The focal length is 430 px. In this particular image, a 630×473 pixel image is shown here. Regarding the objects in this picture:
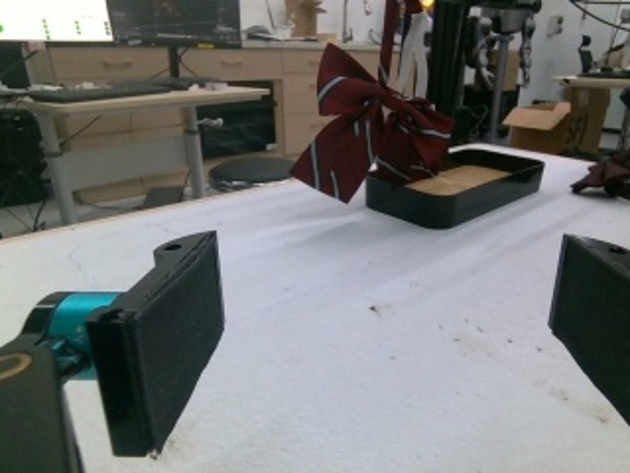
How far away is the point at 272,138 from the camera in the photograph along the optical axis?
2.955 meters

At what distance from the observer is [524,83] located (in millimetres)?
3408

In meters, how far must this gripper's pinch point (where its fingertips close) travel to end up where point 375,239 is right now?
0.228

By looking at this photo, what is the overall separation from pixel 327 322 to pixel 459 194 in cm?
17.7

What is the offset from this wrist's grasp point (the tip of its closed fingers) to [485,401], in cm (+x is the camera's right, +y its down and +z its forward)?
(5.5, 6.3, 6.5)

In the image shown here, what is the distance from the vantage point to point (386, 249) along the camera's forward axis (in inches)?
12.60

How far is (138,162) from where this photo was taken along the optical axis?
184.5 centimetres

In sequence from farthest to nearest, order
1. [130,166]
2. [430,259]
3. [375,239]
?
[130,166]
[375,239]
[430,259]

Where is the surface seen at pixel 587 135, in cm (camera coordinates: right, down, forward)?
(149.1, -55.5, 222.3)

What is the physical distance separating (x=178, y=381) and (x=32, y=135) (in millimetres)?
2614

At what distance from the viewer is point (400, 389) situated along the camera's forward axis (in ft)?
0.612

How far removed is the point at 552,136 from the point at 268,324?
2308 mm

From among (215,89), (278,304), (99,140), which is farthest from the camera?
(99,140)

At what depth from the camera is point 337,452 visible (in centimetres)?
15.8

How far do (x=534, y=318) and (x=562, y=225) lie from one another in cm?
16.7

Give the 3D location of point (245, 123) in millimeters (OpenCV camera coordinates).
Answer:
(-444, -729, 2790)

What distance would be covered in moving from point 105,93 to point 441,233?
4.346 ft

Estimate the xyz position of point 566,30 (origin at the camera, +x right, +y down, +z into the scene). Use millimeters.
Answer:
(2132, -1749, 3460)

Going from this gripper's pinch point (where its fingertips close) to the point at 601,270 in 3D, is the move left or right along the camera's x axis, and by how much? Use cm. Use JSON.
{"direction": "right", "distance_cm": 3.9}

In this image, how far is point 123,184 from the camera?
2.431m

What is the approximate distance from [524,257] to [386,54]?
18.9cm

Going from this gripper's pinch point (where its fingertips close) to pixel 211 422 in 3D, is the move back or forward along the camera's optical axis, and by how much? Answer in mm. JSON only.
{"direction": "forward", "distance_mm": 61}

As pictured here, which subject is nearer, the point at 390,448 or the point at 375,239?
the point at 390,448

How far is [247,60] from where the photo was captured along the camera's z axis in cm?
260.5

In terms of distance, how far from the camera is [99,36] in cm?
155.4

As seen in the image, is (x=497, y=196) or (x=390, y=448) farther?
(x=497, y=196)

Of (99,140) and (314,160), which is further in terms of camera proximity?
(99,140)
